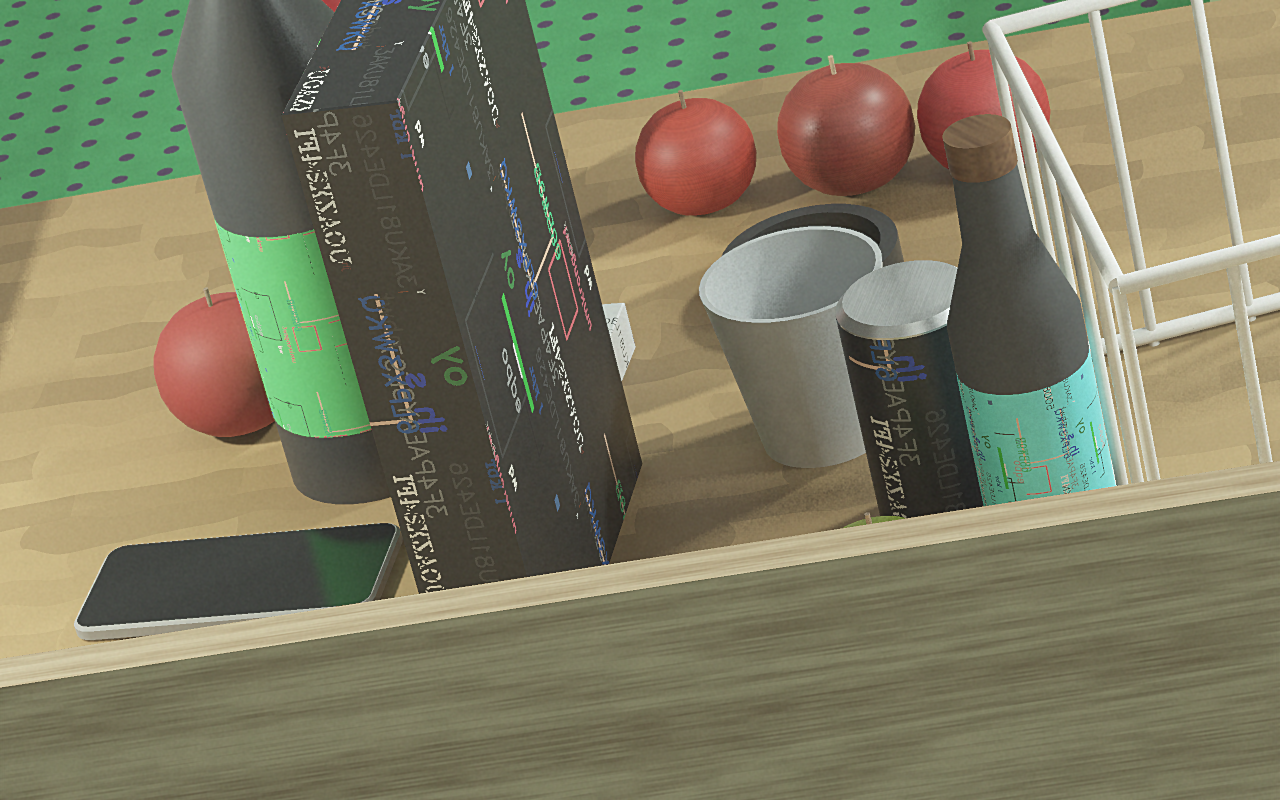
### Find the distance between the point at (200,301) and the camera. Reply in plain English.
The point at (200,301) has a depth from the camera of 2.31 m.

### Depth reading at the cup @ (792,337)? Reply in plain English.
The distance between the lens and the cup @ (792,337) is 2.13 m.

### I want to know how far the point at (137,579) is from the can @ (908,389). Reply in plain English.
The distance from the point at (137,579) to the can @ (908,389) is 0.42 m.

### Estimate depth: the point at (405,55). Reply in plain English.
Relative to the camera, the point at (405,55) sits at a depth of 1.93 m.

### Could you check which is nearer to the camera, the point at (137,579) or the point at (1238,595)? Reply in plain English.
In the comparison between the point at (137,579) and the point at (1238,595), the closer to the camera is the point at (1238,595).

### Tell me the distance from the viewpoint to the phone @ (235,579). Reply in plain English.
The phone @ (235,579) lies at roughly 2.19 m from the camera.

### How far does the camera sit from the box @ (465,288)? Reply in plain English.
The box @ (465,288) sits 1.96 m from the camera.

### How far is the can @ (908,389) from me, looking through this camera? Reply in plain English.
Relative to the camera, the can @ (908,389) sits at a depth of 2.04 m.

